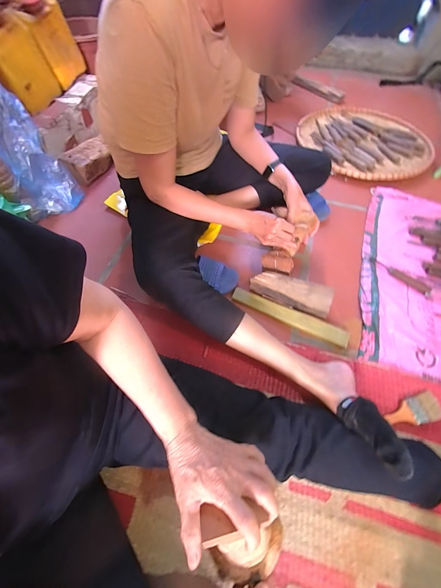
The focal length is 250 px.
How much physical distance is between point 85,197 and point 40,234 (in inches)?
28.15

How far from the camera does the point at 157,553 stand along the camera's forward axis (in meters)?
0.398

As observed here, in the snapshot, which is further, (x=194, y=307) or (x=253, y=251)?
(x=253, y=251)

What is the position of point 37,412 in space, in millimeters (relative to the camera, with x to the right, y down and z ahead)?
(-149, 97, 201)

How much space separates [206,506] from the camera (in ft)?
0.964

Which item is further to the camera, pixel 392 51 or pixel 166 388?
pixel 392 51

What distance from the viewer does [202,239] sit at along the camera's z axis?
729 millimetres

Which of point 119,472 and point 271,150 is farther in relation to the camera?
point 271,150

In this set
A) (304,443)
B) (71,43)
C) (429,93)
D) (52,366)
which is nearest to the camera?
(52,366)

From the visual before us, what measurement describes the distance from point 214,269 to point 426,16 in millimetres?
1665

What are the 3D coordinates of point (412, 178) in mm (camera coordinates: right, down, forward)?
(654, -394, 848)

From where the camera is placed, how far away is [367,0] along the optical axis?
1.201 metres

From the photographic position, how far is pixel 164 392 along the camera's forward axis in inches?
13.03

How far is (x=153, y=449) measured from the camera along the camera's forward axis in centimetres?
39.6

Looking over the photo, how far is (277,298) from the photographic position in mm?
619

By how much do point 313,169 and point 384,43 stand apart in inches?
45.80

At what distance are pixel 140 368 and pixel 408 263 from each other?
0.741 m

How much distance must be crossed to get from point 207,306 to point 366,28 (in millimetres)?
1822

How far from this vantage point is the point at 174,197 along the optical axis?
57.3 cm

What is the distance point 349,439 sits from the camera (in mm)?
413

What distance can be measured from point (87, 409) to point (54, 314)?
0.643 feet

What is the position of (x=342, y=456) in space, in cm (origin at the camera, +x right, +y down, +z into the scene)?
(19.8, 26.3, 40.4)

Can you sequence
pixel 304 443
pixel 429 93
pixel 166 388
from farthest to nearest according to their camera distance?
1. pixel 429 93
2. pixel 304 443
3. pixel 166 388
